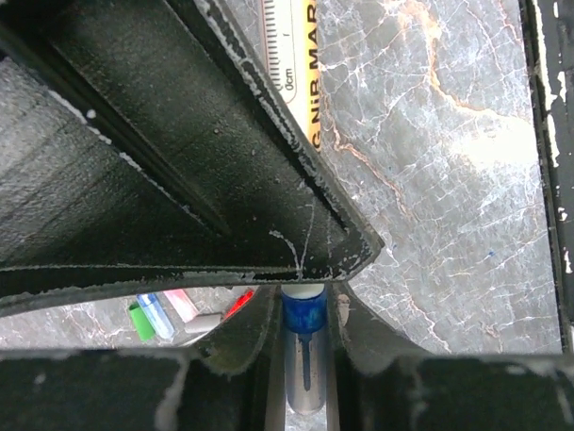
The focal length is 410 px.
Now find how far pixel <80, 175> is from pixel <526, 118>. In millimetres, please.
About 232 millimetres apart.
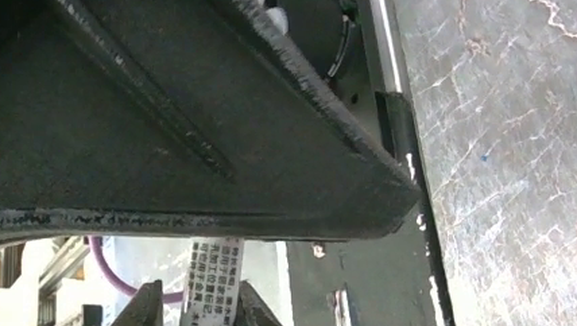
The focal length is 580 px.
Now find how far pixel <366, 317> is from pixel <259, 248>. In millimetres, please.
About 118 millimetres apart.
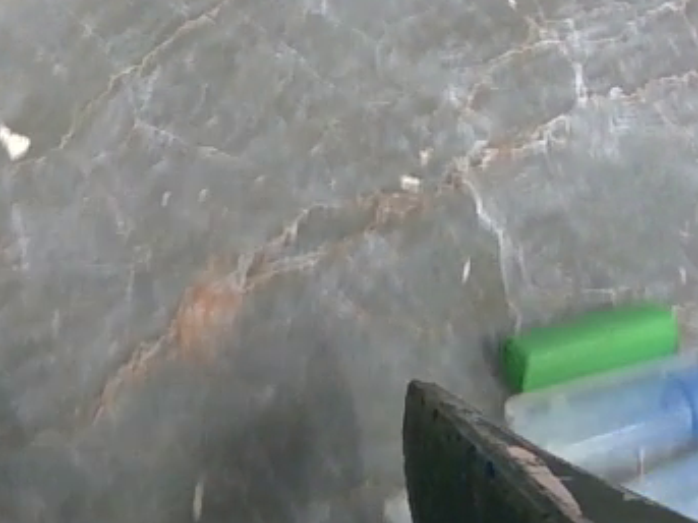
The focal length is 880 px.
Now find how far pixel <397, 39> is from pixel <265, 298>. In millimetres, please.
About 67 millimetres apart.
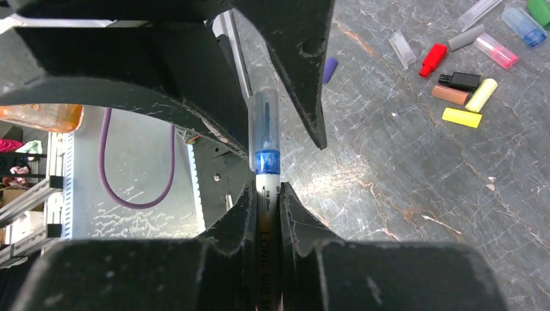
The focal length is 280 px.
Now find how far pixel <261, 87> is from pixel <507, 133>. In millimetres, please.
About 289 millimetres apart.
